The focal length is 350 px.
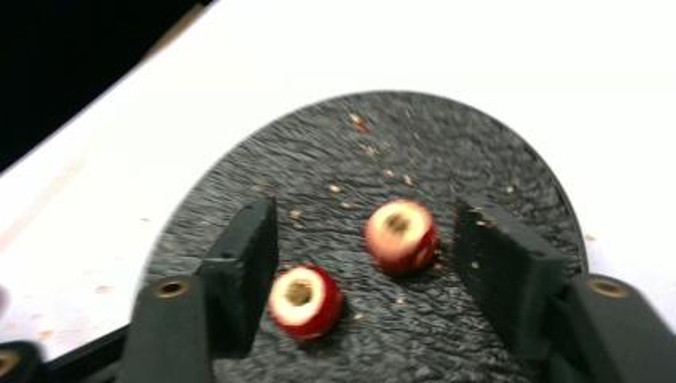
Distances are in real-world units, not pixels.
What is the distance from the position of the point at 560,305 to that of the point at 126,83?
1.631ft

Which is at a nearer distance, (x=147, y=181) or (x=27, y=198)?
(x=147, y=181)

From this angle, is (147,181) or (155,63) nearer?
(147,181)

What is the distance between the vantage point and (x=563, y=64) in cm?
20.5

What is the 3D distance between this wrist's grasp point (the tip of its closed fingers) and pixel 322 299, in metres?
0.049

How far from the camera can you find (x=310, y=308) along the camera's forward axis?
0.140 m

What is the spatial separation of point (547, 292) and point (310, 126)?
0.577 feet

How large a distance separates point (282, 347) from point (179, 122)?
0.251 meters

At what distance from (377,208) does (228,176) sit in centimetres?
10.1

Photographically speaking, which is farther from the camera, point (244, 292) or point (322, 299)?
point (322, 299)

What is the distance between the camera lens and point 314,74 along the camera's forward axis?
0.292 m

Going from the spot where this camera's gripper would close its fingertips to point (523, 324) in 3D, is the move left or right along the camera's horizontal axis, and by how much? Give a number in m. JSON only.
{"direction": "right", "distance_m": 0.030}

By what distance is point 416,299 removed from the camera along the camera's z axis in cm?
14.5

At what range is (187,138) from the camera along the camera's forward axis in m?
0.302

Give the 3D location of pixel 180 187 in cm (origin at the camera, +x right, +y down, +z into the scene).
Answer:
(-11.9, -0.3, 26.4)

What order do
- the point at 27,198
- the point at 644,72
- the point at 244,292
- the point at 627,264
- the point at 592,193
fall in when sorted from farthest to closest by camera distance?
the point at 27,198
the point at 644,72
the point at 592,193
the point at 627,264
the point at 244,292

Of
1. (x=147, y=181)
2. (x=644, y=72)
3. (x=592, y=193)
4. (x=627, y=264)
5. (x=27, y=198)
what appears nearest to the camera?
(x=627, y=264)

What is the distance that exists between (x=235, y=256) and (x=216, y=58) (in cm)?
36.5

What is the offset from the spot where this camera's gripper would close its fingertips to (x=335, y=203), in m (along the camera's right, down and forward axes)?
(-0.010, 0.000, 0.078)

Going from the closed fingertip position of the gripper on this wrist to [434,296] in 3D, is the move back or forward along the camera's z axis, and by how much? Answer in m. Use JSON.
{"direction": "forward", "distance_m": 0.031}

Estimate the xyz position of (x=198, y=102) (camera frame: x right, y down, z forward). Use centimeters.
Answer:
(-13.4, -8.5, 33.3)

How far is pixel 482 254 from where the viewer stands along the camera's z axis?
87mm

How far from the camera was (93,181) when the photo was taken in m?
0.317

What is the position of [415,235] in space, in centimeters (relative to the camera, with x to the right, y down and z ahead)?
(3.2, 1.8, 14.4)

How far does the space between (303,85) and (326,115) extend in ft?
0.263

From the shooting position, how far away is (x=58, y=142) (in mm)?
397

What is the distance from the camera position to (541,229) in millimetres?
135
